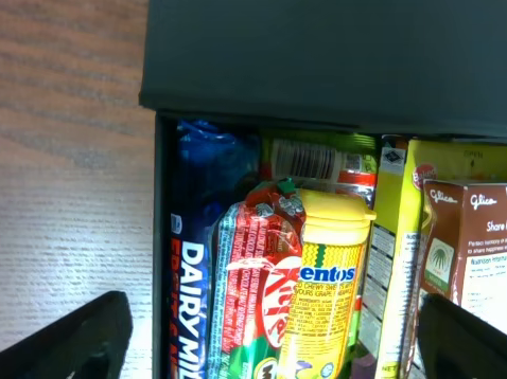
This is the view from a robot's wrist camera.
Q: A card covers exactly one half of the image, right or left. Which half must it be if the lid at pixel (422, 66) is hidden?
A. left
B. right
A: B
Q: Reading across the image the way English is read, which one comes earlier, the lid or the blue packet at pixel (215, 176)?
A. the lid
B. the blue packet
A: B
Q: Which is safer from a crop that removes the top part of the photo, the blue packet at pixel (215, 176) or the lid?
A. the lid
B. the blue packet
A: B
